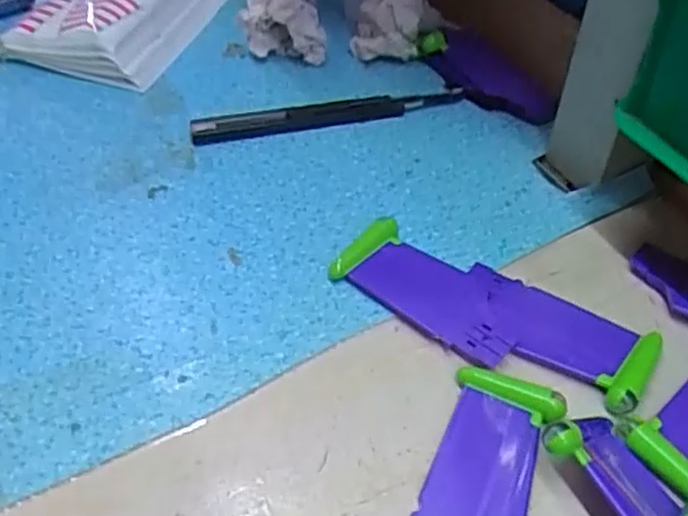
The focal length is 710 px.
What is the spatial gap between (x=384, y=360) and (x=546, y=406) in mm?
70

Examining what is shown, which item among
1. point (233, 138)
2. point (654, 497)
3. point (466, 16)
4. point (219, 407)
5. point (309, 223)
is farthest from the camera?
point (466, 16)

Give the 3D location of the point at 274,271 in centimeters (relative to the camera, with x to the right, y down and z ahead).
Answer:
(-3.3, 0.6, 33.6)

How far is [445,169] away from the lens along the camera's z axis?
0.384 metres

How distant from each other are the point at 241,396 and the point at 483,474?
102 mm

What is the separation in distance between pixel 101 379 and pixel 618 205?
0.873 ft

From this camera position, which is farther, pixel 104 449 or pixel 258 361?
pixel 258 361

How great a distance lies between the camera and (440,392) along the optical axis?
29.1 cm

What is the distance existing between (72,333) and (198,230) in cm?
7.8

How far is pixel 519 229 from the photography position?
355mm

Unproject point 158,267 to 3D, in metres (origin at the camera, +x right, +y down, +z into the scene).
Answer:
(-0.087, 0.005, 0.336)

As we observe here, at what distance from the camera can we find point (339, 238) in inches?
13.80

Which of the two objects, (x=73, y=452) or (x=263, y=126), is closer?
(x=73, y=452)

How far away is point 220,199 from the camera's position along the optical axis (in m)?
0.368

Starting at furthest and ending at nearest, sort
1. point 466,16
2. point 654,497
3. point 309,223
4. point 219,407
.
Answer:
point 466,16 > point 309,223 > point 219,407 > point 654,497

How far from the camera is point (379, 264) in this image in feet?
1.095

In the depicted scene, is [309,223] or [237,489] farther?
[309,223]

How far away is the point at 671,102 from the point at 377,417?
17.8 centimetres

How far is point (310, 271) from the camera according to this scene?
0.336 m

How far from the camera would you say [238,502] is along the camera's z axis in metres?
0.261

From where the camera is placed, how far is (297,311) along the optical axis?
1.050 ft

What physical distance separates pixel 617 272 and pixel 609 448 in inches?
3.97

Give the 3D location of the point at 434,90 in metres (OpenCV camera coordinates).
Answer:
(0.055, -0.102, 0.430)
